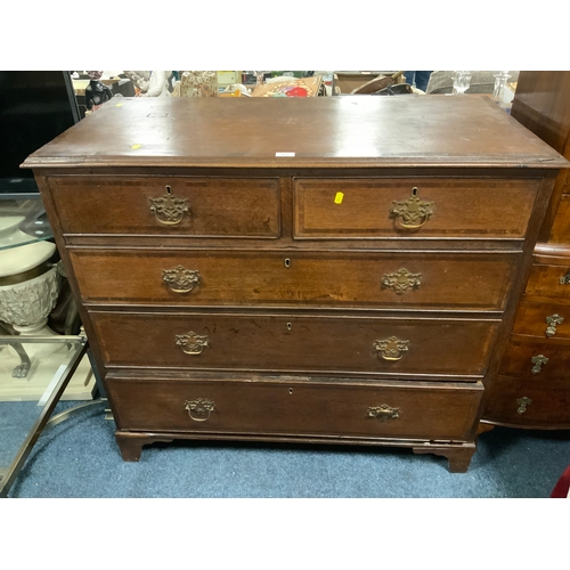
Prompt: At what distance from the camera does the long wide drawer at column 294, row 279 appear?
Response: about 1.58 m

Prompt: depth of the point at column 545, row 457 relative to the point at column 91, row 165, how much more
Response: about 0.48 m

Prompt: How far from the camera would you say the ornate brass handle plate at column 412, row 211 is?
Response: about 1.46 m

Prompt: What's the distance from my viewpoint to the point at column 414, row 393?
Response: about 1.74 m

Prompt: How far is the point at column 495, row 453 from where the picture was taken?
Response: about 1.94 m

